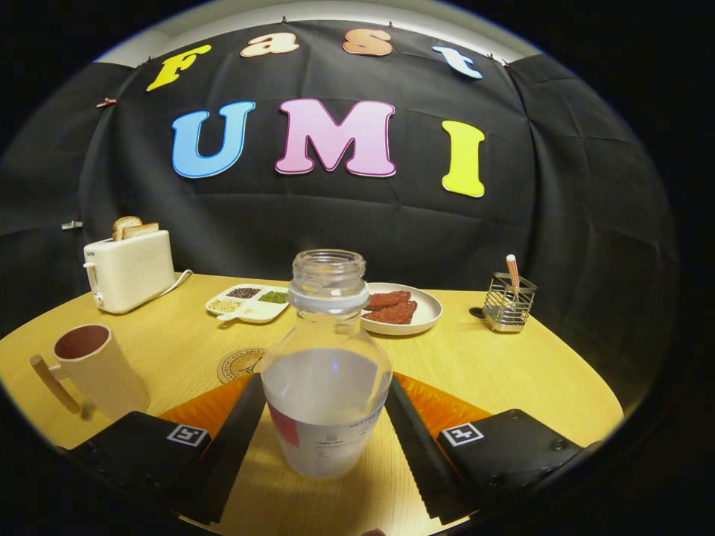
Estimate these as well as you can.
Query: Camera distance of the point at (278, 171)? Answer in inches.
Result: 24.5 inches.
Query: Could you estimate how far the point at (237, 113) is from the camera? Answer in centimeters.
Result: 55.3 centimeters.
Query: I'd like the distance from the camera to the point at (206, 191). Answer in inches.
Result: 24.2 inches.
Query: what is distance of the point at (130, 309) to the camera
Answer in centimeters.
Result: 32.9 centimeters.
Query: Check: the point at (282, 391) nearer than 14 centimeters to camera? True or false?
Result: True.
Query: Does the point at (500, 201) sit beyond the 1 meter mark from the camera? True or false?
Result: False.
